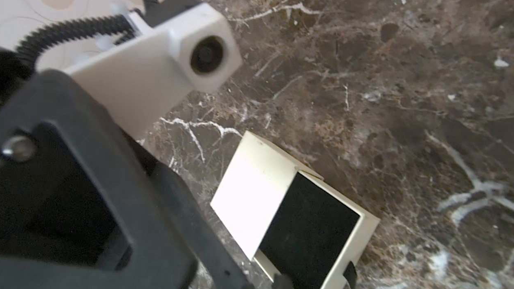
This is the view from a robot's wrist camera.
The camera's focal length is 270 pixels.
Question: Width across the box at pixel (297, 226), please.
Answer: My estimate is 8.6 cm.

